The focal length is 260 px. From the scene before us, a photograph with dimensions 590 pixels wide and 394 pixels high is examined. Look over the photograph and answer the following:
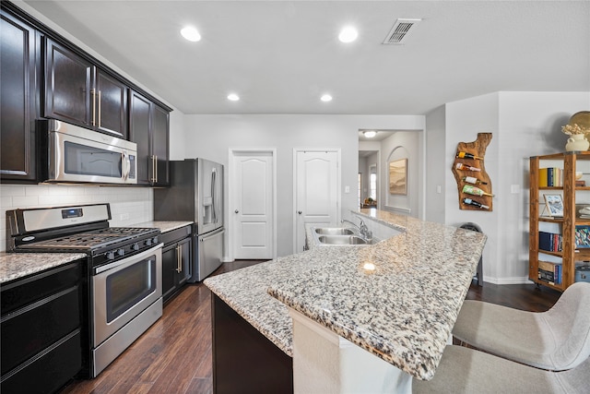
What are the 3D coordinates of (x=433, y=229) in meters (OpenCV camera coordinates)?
(0.84, 0.20, 1.58)

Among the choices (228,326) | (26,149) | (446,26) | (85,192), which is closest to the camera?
(228,326)

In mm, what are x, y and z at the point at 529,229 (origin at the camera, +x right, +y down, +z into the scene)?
(2968, 408, 3295)

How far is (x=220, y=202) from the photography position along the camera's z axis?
4125 mm

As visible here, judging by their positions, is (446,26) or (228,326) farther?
(446,26)

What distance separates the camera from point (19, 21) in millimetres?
1584

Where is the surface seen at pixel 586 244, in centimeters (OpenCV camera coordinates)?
(343, 55, 307)

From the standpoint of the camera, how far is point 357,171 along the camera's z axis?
444 centimetres

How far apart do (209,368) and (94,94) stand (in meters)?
2.32

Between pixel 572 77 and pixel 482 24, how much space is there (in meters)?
1.93

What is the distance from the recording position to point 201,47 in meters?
2.33

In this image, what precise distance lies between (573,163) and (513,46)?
1.50 meters

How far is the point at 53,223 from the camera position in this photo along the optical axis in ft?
6.61

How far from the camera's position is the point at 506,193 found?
11.2ft

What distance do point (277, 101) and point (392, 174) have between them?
11.6 ft

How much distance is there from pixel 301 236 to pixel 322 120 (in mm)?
1993

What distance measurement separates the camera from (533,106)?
338 cm

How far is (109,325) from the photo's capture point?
1.83 m

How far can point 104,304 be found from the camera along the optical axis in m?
1.78

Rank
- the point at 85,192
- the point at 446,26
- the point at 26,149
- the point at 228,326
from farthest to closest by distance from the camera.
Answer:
the point at 85,192
the point at 446,26
the point at 26,149
the point at 228,326

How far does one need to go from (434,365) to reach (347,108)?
4.09 m

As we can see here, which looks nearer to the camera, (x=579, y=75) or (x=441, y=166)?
(x=579, y=75)
